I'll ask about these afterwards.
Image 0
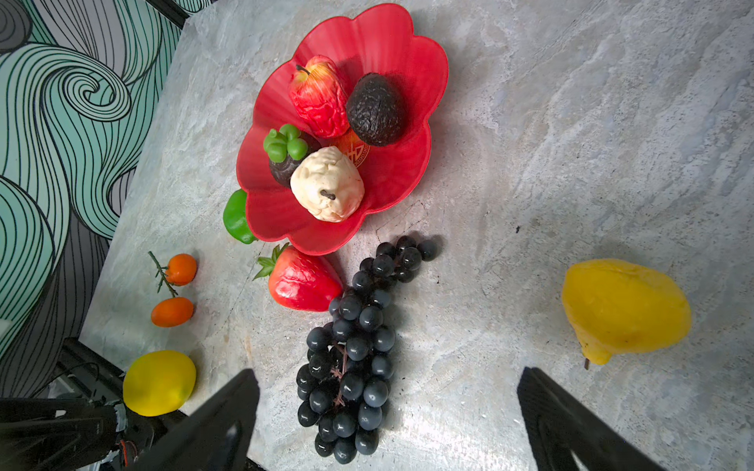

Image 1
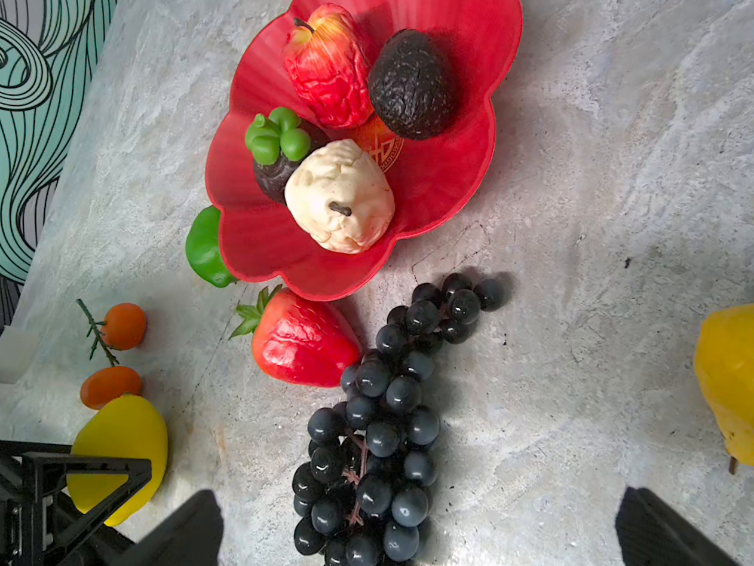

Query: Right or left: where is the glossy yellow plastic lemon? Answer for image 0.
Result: Right
